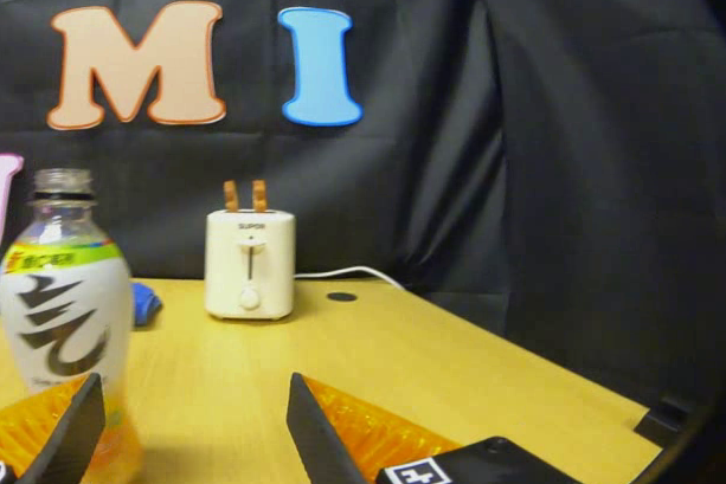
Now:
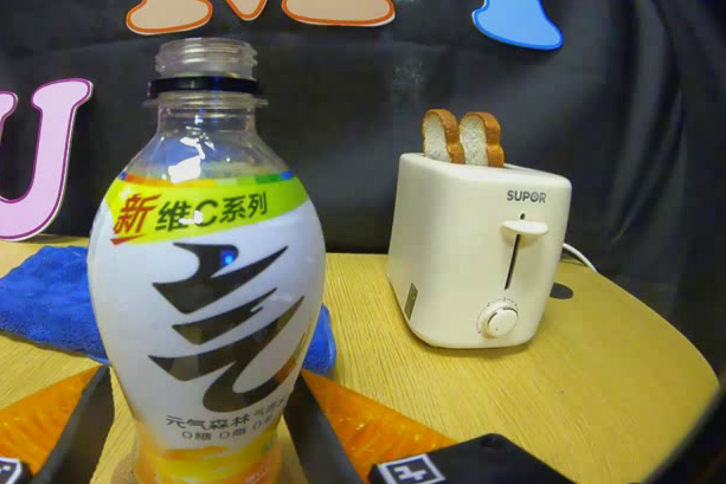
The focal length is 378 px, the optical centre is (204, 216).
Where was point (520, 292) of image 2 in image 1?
[260, 282]
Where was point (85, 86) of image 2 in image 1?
[18, 161]
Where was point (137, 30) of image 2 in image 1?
[54, 125]
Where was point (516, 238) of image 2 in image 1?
[249, 250]
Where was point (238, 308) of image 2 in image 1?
moved
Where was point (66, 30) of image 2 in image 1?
[6, 118]
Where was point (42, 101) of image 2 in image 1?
out of view
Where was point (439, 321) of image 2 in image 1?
[214, 301]
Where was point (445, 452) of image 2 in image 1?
on the gripper
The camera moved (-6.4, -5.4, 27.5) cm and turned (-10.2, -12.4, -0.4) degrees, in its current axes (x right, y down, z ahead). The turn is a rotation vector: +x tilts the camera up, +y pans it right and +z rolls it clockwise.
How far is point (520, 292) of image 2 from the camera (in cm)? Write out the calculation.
Match in image 1: (260, 282)
Lens distortion: too large to triangulate
Estimated depth ≈ 21.9 cm
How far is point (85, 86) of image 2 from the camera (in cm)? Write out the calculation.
Match in image 1: (18, 161)
Lens distortion: too large to triangulate
Estimated depth ≈ 56.7 cm
